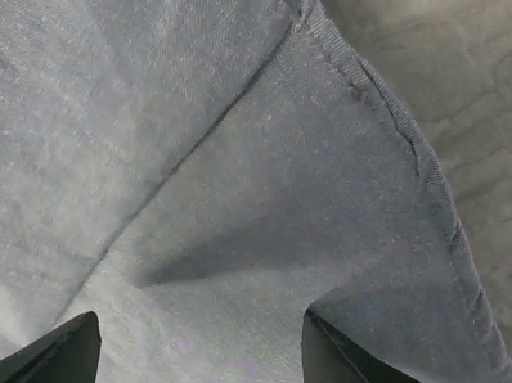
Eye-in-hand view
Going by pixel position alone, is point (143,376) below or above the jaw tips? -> Below.
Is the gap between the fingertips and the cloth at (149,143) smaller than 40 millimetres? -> Nope.
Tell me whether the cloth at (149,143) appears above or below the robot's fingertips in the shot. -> Above.
